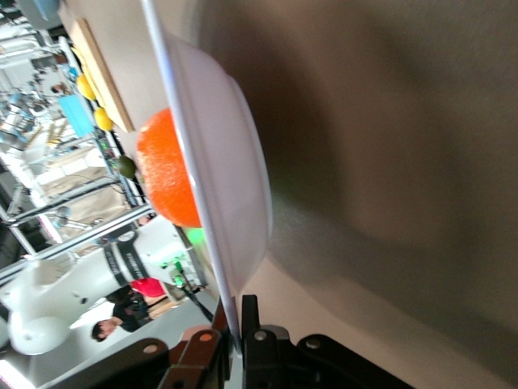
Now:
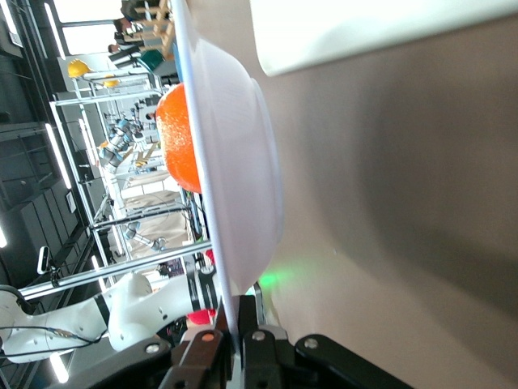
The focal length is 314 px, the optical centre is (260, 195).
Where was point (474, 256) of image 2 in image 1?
[410, 62]
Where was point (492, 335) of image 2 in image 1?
[453, 208]
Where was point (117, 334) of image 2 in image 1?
[22, 335]
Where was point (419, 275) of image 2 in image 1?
[330, 149]
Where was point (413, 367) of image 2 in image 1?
[346, 292]
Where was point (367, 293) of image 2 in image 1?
[275, 208]
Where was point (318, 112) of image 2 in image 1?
out of view
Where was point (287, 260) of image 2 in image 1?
hidden
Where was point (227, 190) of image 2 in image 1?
moved
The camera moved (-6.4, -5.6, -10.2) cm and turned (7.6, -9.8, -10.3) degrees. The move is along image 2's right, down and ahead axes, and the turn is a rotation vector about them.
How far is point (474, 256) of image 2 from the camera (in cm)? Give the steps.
In image 1: (410, 62)
Lens distortion: small
With the camera's turn undone = (410, 62) rotated by (-7.6, 9.8, 10.3) degrees = (494, 132)
Shift in y = 132 − 256 = -124 px
Pixels from centre = 132 − 195 = -63 px
Depth = (focal length × move down − pixels from centre × move ahead) / shift = (314 × (-5.6) − (-63) × (-10.2)) / (-124) = (-1758.4 − 642.6) / (-124) = -2401 / (-124) = 19.4 cm
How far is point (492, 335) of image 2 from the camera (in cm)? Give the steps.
In image 1: (453, 208)
Lens distortion: small
With the camera's turn undone = (453, 208) rotated by (-7.6, 9.8, 10.3) degrees = (532, 300)
Shift in x = 532 − 492 = 40 px
Pixels from centre = 532 − 260 = 272 px
Depth = (focal length × move right − pixels from centre × move ahead) / shift = (314 × (-6.4) − 272 × (-10.2)) / 40 = (-2009.6 − (-2774.4)) / 40 = 764.8 / 40 = 19.1 cm
